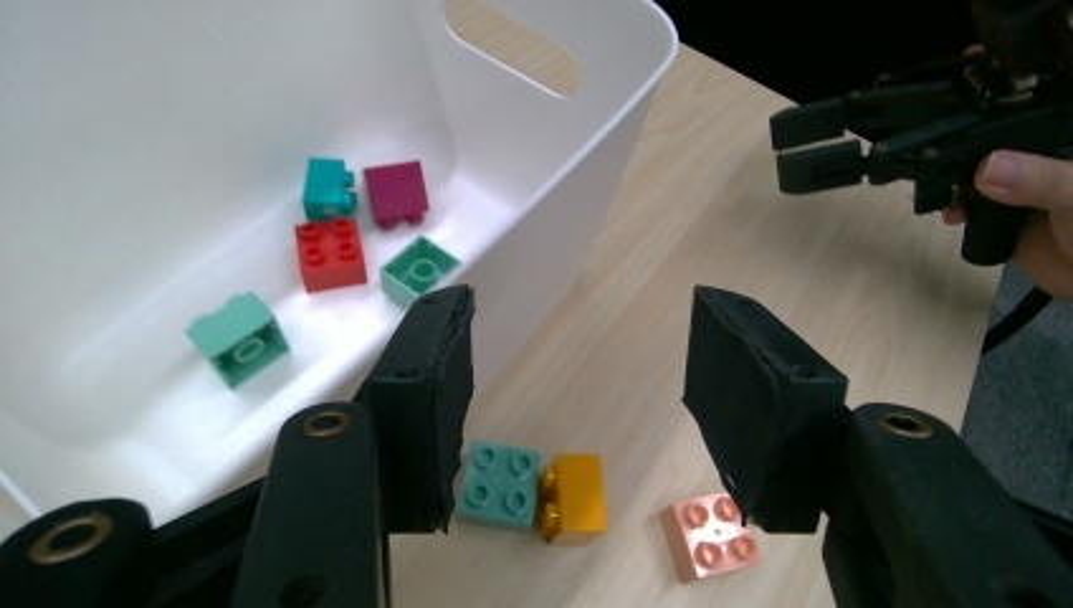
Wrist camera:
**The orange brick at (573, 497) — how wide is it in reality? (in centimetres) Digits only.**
2.5

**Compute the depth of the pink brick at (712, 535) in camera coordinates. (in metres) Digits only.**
0.234

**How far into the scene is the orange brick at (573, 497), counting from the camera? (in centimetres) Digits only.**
22.2

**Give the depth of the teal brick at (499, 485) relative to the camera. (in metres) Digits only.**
0.233

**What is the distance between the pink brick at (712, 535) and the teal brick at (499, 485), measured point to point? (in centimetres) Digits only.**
9.4

